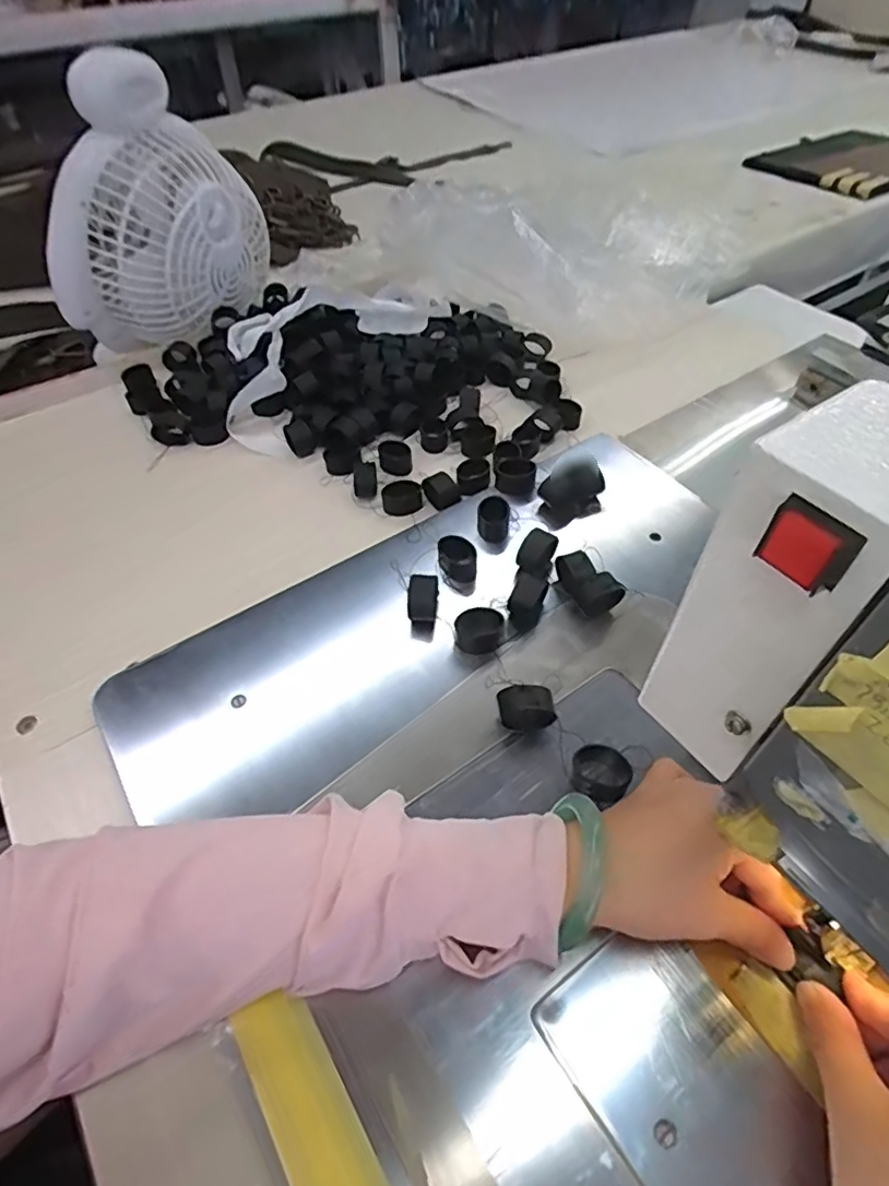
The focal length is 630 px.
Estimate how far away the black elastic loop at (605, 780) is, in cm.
34.1
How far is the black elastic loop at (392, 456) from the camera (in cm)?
54.5
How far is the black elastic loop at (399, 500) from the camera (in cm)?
51.2
